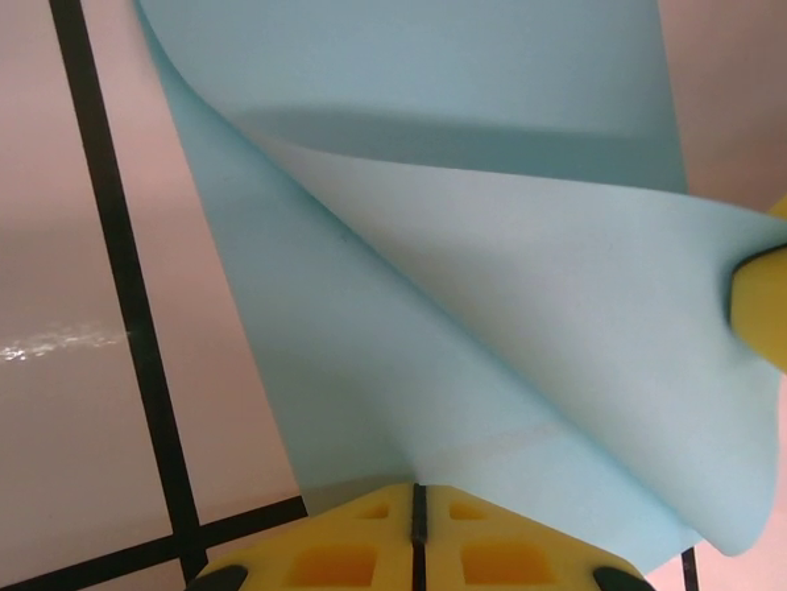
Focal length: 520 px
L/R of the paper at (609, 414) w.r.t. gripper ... right
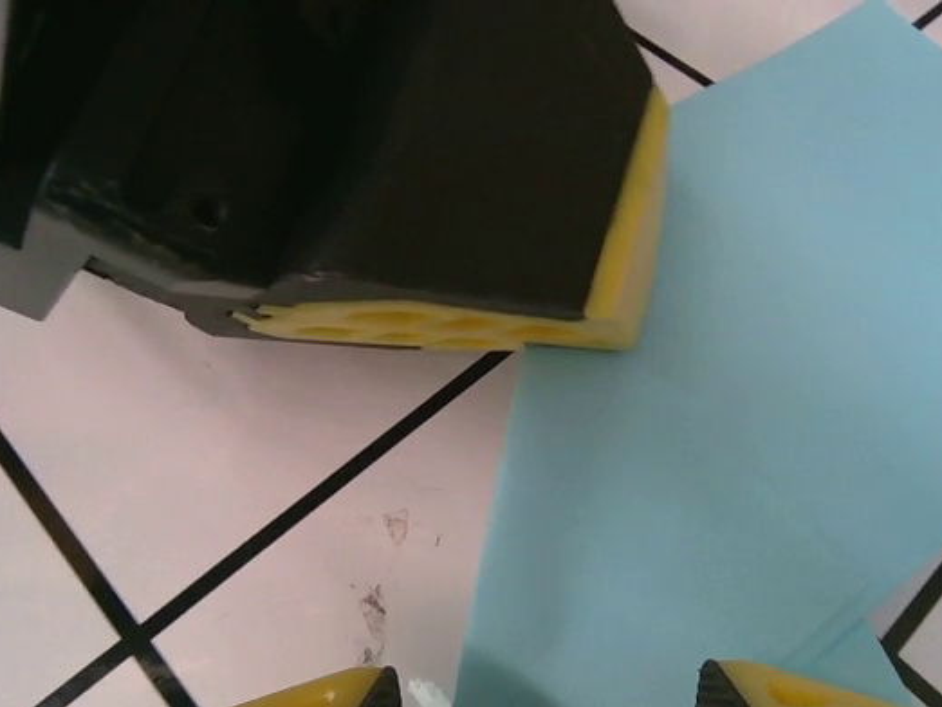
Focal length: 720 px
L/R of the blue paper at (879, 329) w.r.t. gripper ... right
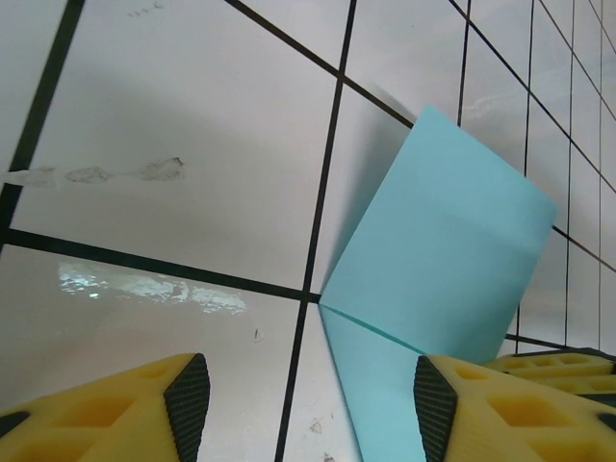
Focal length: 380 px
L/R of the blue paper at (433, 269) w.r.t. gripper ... right
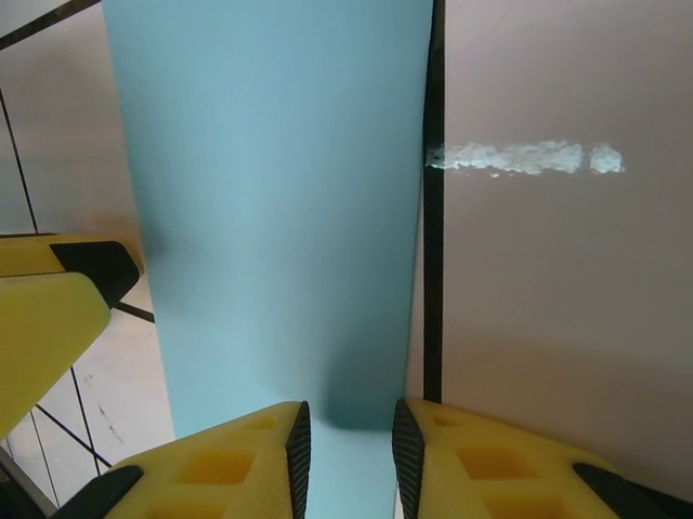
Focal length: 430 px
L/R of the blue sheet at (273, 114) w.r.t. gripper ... left
